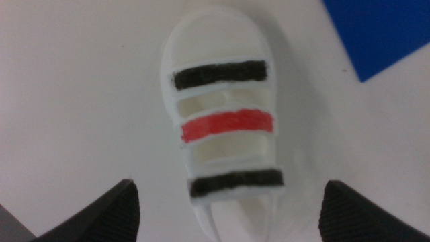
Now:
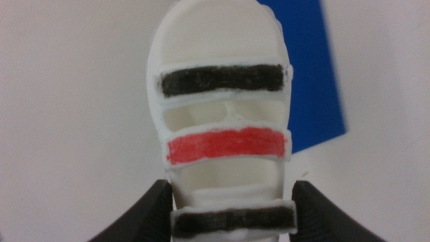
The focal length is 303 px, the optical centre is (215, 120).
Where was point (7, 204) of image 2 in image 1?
[18, 178]
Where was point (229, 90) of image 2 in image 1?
moved
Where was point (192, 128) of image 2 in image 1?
moved
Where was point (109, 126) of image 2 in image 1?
[135, 28]
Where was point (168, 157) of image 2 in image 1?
moved
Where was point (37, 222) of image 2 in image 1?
[68, 197]
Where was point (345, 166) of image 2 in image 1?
out of view
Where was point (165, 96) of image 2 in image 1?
moved
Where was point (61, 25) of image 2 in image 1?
out of view
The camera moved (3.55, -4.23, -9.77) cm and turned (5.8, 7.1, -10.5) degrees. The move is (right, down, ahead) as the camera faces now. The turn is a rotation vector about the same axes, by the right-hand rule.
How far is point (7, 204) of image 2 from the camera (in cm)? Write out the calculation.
Match in image 1: (18, 178)
Lens distortion: small
Without the rotation = (18, 178) rotated by (-5.8, -7.1, 10.5) degrees = (-57, 172)
Parallax in x = -57 - 7 = -64 px
Pixels from centre = -57 - 215 = -272 px
Depth = (focal length * move right - pixels from centre * move ahead) / parallax = (303 * 3.55 - (-272) * (-9.77)) / (-64) = (1075.65 - 2657.44) / (-64) = -1581.79 / (-64) = 24.7 cm
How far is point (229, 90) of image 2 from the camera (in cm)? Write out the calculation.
Match in image 1: it moved, so can't triangulate
Depth ~ 9.6 cm
